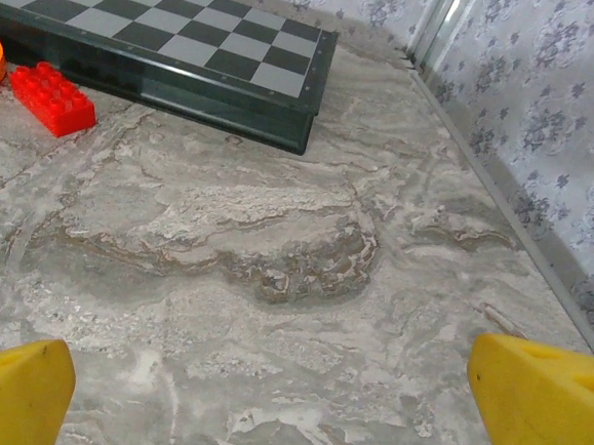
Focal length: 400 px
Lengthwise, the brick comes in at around seven centimetres.
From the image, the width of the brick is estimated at three centimetres.
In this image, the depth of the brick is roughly twenty-eight centimetres.
